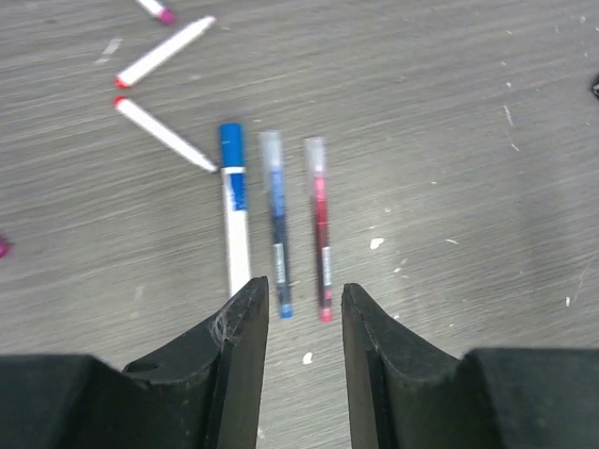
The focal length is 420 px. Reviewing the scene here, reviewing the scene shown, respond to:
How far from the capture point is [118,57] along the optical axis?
0.30 meters

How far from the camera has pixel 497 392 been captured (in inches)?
1.45

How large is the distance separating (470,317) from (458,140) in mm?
147

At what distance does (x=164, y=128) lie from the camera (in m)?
0.30

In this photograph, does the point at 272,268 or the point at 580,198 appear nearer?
the point at 272,268

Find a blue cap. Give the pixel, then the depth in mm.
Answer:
(232, 145), 299 mm

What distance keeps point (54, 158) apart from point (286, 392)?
0.800 ft

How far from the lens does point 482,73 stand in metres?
0.34

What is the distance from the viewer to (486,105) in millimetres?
338

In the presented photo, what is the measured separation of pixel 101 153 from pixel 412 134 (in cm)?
23.3

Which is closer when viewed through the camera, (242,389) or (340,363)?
(242,389)

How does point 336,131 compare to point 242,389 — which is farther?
point 336,131

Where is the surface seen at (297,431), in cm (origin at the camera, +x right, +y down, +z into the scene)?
(-0.2, 16.7, 32.9)

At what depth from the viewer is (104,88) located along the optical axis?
0.30m

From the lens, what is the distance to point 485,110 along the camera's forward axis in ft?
1.11

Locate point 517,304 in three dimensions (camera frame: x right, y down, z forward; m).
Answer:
(0.187, 0.069, 0.351)

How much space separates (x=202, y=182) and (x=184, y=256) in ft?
0.19

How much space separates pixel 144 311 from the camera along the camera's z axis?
308 millimetres
